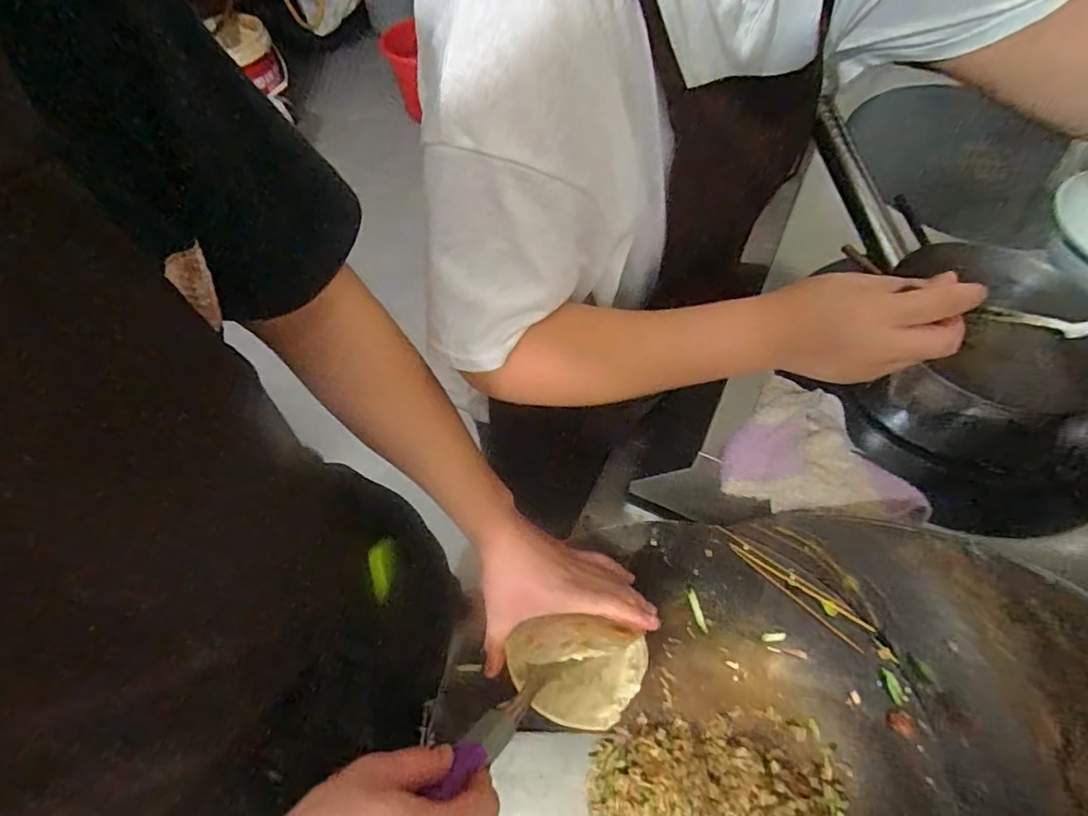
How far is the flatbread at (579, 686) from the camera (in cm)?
41.7
